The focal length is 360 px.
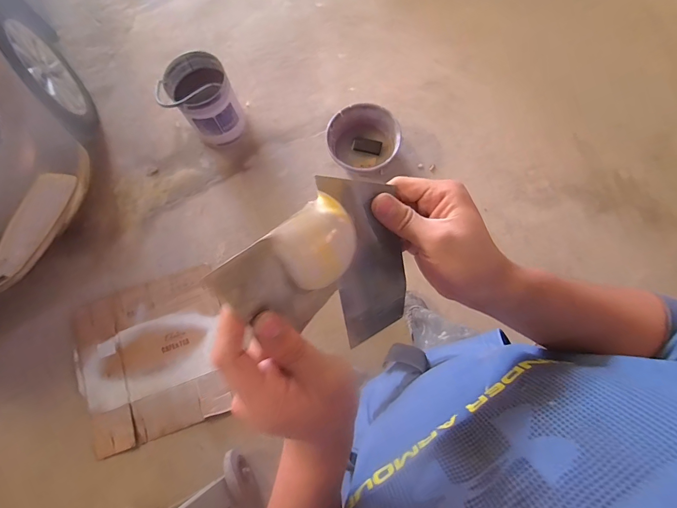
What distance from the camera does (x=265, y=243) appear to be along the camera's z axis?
0.733ft

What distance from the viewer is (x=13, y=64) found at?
146.4cm

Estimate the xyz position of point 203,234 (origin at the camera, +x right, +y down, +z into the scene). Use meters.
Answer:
(-0.657, -0.093, 1.751)

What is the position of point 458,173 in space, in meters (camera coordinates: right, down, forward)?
(0.656, -0.442, 1.967)

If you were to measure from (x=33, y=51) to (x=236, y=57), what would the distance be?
3.045 feet

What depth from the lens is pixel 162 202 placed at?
1.888m

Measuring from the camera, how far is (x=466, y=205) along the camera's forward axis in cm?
29.2

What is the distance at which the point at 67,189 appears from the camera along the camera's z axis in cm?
151.9

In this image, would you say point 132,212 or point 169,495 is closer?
point 169,495

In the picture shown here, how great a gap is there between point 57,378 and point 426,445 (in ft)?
6.259

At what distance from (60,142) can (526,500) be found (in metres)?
1.993

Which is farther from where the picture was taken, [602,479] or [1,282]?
[1,282]

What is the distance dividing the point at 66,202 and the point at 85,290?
523 millimetres

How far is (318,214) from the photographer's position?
0.823ft

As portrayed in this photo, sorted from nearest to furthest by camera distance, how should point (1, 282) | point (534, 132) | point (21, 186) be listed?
point (21, 186) → point (1, 282) → point (534, 132)

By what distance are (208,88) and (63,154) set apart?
688 mm

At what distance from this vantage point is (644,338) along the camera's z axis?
349mm

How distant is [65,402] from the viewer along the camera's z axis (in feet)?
5.303

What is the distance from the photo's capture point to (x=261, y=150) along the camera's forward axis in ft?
6.067

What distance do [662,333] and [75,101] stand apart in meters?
2.399

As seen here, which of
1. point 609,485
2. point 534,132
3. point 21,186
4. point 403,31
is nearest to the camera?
point 609,485

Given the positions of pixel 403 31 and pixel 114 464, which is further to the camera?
pixel 403 31

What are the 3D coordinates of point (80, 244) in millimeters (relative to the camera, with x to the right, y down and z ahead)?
(-1323, -48, 1844)
